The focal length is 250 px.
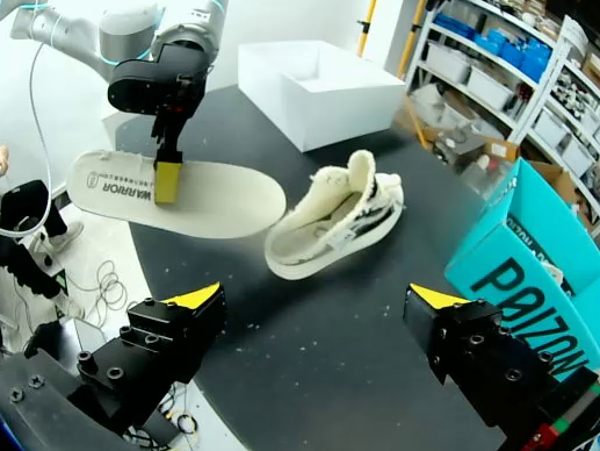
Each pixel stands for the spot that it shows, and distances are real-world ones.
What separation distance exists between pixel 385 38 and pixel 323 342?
229.7 centimetres

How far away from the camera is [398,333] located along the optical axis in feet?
0.996

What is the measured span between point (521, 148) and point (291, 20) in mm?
2148

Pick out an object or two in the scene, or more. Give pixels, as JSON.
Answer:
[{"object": "shoe", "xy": [333, 219]}]

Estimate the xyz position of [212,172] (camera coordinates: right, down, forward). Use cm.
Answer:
(-9.2, -5.4, 24.2)

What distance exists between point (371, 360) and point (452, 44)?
2.972m

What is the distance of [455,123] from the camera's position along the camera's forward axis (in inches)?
69.10

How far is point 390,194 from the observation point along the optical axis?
359 millimetres

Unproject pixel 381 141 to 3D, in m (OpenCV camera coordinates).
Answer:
(0.202, -0.209, 0.562)

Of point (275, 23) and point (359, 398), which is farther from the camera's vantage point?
point (275, 23)

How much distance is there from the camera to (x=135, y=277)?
1.007 metres

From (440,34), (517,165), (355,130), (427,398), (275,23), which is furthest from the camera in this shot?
(440,34)

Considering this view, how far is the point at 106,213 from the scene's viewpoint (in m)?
0.177

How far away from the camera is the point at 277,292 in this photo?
12.87 inches

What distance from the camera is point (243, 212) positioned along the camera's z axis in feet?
0.841

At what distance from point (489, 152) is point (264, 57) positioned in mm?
1759

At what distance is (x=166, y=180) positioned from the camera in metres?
0.204

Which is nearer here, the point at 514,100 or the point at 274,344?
the point at 274,344
